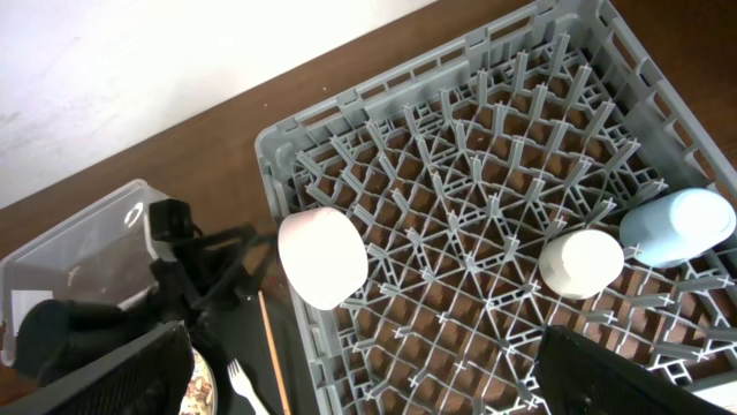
From the camera, how far is the rack at pixel (460, 173)? A rough figure will do. Approx. 0.53 m.
In the actual world, the rack at pixel (460, 173) is how far from the surface at (65, 195)? A rough figure will do. Approx. 0.80 m.
How far off is the surface at (645, 180) from the surface at (106, 190)? A rough figure will do. Approx. 0.92 m.
Estimate the camera's range to the surface at (635, 187). A rough figure will do. Approx. 0.47 m.
Quick check: how far is the surface at (131, 214) from the surface at (614, 218)? A rough figure will do. Approx. 0.76 m.
